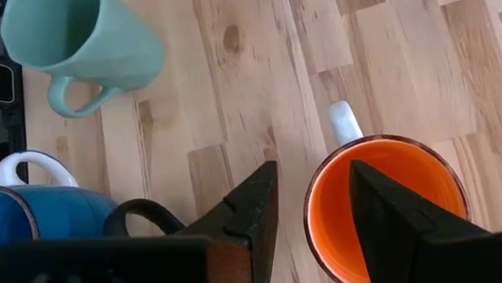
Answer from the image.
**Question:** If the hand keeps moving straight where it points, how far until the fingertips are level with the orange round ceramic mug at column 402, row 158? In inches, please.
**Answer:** 2.5

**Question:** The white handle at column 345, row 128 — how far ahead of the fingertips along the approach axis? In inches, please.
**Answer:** 3.1

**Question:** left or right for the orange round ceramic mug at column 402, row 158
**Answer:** right

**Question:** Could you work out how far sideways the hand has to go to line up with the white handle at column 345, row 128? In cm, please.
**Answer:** 2.5 to the right

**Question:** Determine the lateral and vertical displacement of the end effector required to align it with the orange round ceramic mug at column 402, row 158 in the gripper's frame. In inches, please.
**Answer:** 2.2 to the right / 1.0 down

